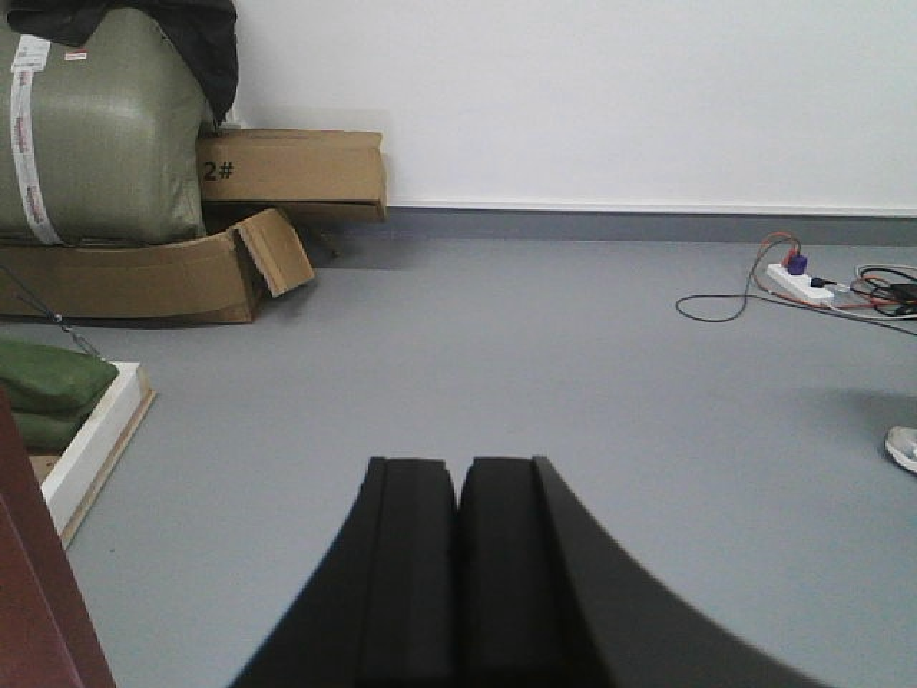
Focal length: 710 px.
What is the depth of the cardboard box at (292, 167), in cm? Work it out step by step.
Physical size ~ 26.1 cm
Edge pixels: (292, 131), (292, 220)
Size in pixels = 220 - 131 = 89 px
Distance = focal length * physical size / size in pixels = 710 * 26.1 / 89 = 208.2 cm
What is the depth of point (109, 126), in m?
1.642
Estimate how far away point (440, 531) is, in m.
0.106
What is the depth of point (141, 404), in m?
1.574
